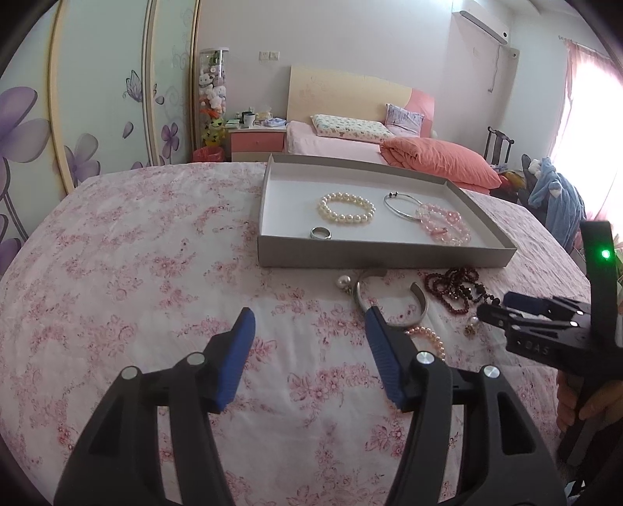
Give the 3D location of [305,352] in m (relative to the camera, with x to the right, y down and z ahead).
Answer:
(-0.004, 0.067, 0.153)

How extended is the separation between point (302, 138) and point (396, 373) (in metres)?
1.729

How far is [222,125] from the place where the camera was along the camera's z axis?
1697 mm

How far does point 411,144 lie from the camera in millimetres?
1162

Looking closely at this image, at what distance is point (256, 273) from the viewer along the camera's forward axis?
0.662 ft

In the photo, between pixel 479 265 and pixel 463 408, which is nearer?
pixel 463 408

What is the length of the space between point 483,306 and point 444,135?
2.834 metres

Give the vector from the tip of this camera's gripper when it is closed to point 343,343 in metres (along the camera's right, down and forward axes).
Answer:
(0.023, 0.029, 0.031)

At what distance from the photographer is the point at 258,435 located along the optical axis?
0.348 ft

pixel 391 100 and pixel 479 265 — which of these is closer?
pixel 479 265

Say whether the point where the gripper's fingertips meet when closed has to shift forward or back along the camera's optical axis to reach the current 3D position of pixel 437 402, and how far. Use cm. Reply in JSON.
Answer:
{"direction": "back", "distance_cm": 7.8}

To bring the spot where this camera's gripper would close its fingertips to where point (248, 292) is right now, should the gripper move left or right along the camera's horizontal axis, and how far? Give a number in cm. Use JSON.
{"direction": "left", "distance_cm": 5.0}

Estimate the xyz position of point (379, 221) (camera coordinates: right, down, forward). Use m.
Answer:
(0.085, -0.040, 0.287)

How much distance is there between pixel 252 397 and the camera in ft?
0.407

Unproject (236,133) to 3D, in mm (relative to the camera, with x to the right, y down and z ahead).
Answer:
(-588, -961, 1669)

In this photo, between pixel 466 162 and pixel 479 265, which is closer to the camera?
pixel 479 265

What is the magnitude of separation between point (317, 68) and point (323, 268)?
84.82 inches

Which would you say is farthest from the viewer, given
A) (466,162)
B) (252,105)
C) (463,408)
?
(252,105)

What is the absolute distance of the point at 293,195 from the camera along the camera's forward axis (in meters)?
0.308

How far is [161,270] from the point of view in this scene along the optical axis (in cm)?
18.7

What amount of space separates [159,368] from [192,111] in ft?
7.488

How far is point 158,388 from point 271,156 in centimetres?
33.8

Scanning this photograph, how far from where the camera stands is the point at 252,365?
0.460 ft

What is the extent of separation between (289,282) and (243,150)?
1.878 metres

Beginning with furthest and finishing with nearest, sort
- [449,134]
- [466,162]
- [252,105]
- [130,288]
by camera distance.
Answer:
[449,134], [252,105], [466,162], [130,288]

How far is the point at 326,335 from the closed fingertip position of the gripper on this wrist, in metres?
0.044

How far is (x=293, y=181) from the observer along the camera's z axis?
341 mm
